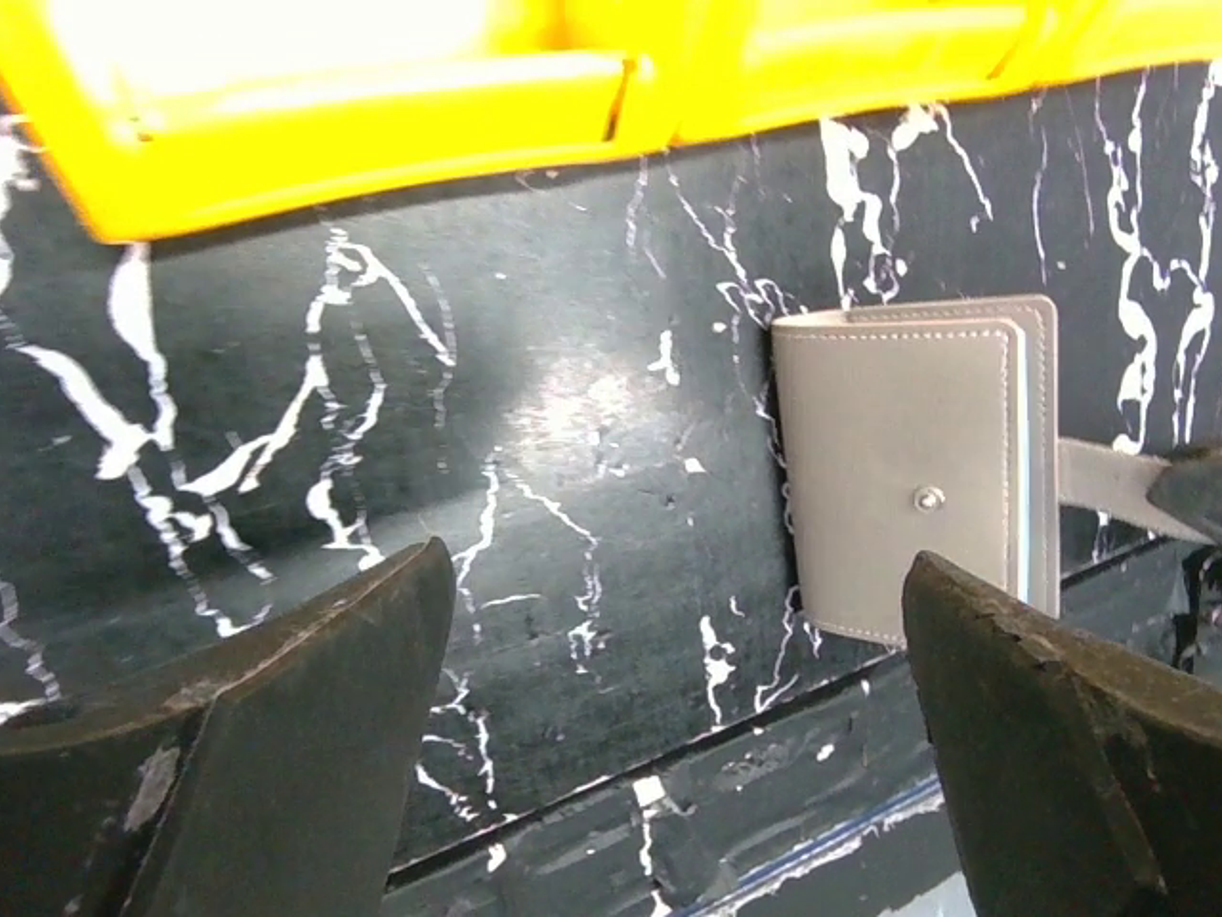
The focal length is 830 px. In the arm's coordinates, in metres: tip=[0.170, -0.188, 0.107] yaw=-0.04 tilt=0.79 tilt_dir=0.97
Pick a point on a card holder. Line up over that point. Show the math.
Card holder: at (915, 383)
Where the gripper would land: (515, 460)
Error right in the image ≈ 0.102 m
Error up in the image ≈ 0.021 m
Image right, in the arm's axes = (cos(yaw), sin(yaw)) = (cos(-0.04), sin(-0.04)) = (0.999, -0.040)
Image up, in the arm's axes = (-sin(yaw), cos(yaw)) = (0.040, 0.999)
Move = error right * image right + error up * image up = 0.102 * (0.999, -0.040) + 0.021 * (0.040, 0.999) = (0.103, 0.017) m
Goal = tip + move = (0.170, -0.188) + (0.103, 0.017) = (0.273, -0.171) m
Distance to move = sqrt(0.103^2 + 0.017^2) = 0.104 m
Lined up already (within 0.02 m)? 0.104 >= 0.02, so no
